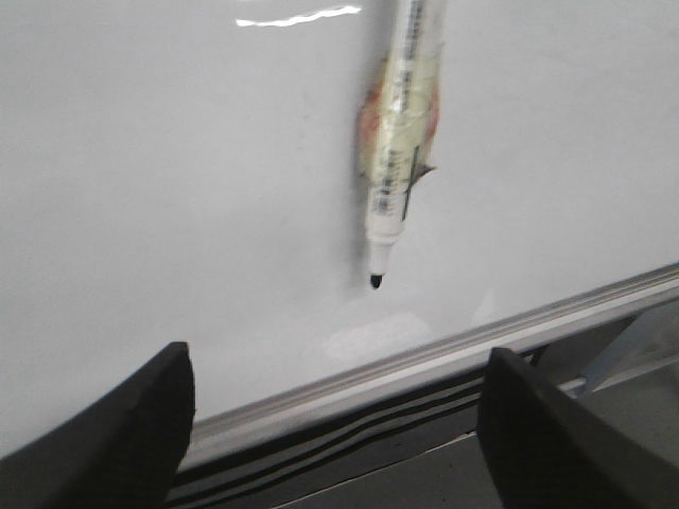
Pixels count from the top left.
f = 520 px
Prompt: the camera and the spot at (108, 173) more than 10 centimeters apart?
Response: yep

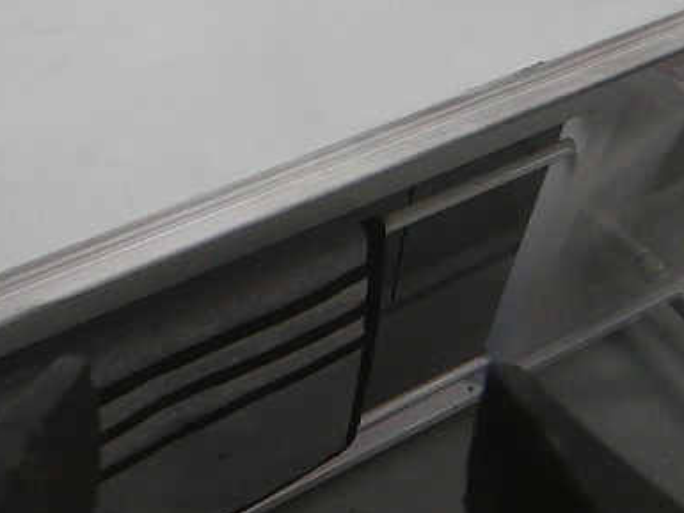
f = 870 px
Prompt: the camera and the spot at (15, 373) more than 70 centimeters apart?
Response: nope

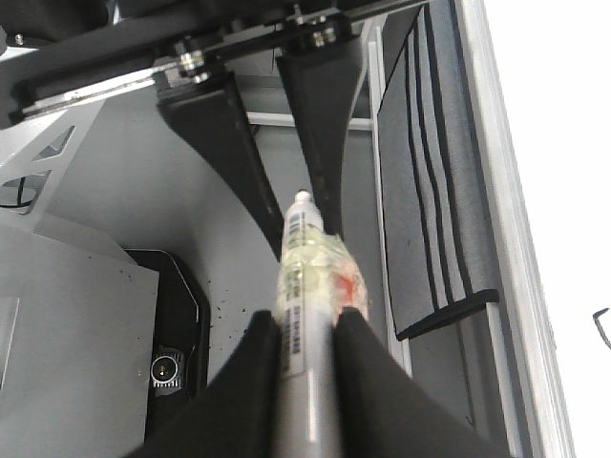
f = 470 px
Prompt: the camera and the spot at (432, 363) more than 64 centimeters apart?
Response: yep

